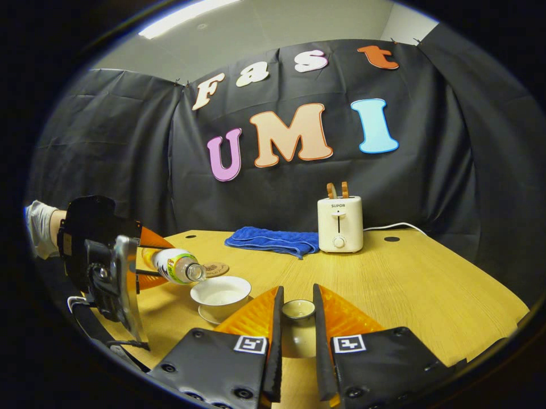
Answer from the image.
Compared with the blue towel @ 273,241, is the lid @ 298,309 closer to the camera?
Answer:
yes
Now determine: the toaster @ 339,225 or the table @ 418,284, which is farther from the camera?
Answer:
the toaster
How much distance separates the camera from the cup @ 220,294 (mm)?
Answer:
229 millimeters
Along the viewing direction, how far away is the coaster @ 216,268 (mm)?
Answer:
436 millimeters
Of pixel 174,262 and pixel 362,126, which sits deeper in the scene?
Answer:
pixel 362,126
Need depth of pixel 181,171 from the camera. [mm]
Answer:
1201 millimeters
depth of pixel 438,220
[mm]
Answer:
498 millimeters
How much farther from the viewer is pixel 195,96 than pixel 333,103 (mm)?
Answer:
495 millimeters
